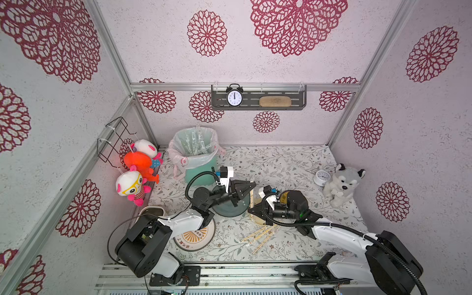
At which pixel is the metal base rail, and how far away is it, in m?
(319, 274), 0.680 m
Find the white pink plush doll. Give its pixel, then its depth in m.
(156, 158), 1.044 m
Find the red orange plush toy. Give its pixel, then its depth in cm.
(147, 171), 98.2 cm
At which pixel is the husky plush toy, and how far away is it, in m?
(340, 188), 0.856 m
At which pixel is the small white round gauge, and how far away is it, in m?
(321, 177), 1.031 m
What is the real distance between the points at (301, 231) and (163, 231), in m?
0.46
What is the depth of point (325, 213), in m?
0.94
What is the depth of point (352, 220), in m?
0.92
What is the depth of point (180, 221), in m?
0.54
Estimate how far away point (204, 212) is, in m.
0.64
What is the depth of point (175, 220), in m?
0.53
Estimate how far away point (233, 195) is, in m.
0.64
